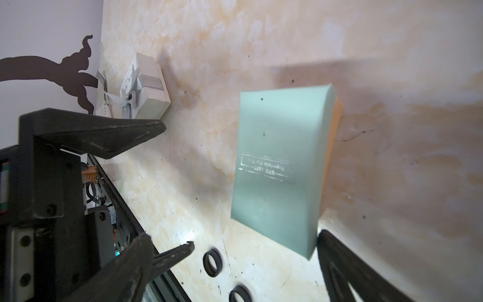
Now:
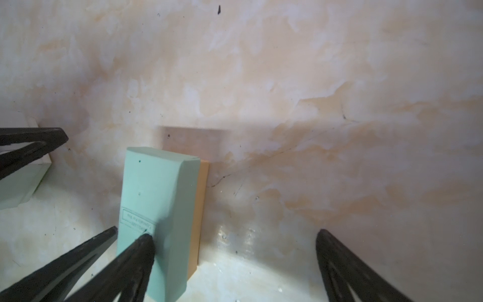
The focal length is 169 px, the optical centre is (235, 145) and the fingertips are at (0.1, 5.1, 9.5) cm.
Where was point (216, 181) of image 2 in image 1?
[351, 136]
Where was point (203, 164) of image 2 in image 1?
[339, 108]
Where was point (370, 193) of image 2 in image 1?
out of view
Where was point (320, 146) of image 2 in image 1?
out of view
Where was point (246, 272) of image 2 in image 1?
[374, 241]
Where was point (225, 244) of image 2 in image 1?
[349, 206]
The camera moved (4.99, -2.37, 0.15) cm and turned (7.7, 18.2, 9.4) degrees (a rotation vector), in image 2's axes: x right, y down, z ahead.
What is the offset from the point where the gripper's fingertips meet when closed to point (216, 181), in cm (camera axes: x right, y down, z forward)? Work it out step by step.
Match in image 1: (351, 136)
Lens distortion: small
Without the rotation = (351, 136) rotated by (-7.7, -18.2, -9.4) degrees = (283, 146)
Parallax in x = 283 − 216 = 67 px
Pixels from centre = 283 − 235 = 48 px
Depth = (focal length × move right − pixels from centre × move ahead) ÷ parallax = (169 × 4.99 − 48 × 0.15) ÷ 67 = (843.31 − 7.2) ÷ 67 = 836.11 ÷ 67 = 12.5 cm
Right of the camera ≈ -1.4 cm
Down from the camera ≈ 2.5 cm
From the fingertips = (right, down, depth) − fingertips = (-1.4, 2.5, 12.5) − (0.1, 5.1, 9.5) = (-1.5, -2.6, 3.0) cm
If I closed now, would that point be between the fingertips? no
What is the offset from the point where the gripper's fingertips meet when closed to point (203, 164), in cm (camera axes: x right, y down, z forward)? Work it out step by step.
Match in image 1: (339, 108)
Lens distortion: small
Without the rotation = (339, 108) rotated by (-7.7, -18.2, -9.4) degrees = (270, 124)
Parallax in x = 270 − 203 = 67 px
Pixels from centre = 270 − 235 = 35 px
Depth = (focal length × move right − pixels from centre × move ahead) ÷ parallax = (169 × 4.99 − 35 × 0.15) ÷ 67 = (843.31 − 5.25) ÷ 67 = 838.06 ÷ 67 = 12.5 cm
Right of the camera = (x − centre x) × depth ÷ focal length = (203 − 235) × 12.5 ÷ 169 = -2.4 cm
Down from the camera = (y − centre y) × depth ÷ focal length = (164 − 145) × 12.5 ÷ 169 = 1.4 cm
From the fingertips = (right, down, depth) − fingertips = (-2.4, 1.4, 12.5) − (0.1, 5.1, 9.5) = (-2.5, -3.7, 3.0) cm
If I closed now, would that point be between the fingertips? no
